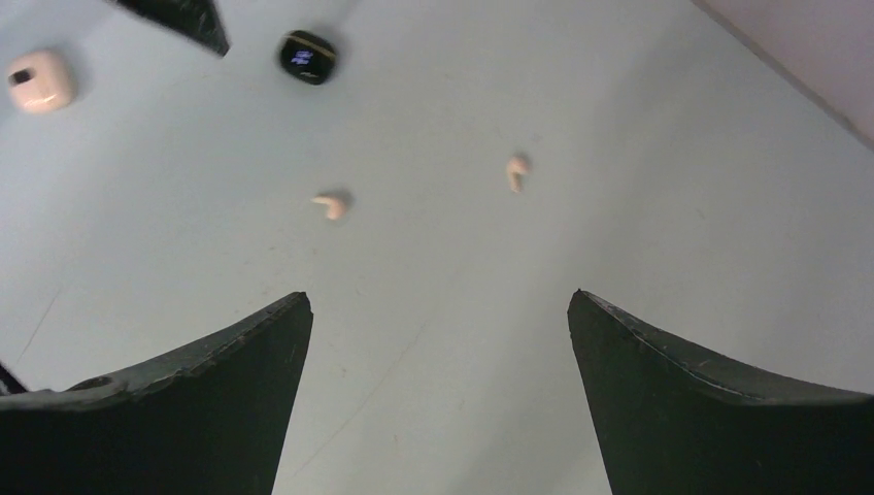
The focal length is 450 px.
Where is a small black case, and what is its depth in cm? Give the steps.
Position in the image: (307, 54)
Edge pixels: (282, 45), (332, 70)
Size in the image = sqrt((332 - 282)**2 + (70 - 45)**2) = 56 px
Real size ~ 5.0 cm
Depth = focal length * real size / size in the image = 450 * 5.0 / 56 = 40.2 cm
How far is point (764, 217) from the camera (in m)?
0.434
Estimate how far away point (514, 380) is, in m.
0.393
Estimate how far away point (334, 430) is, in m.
0.376
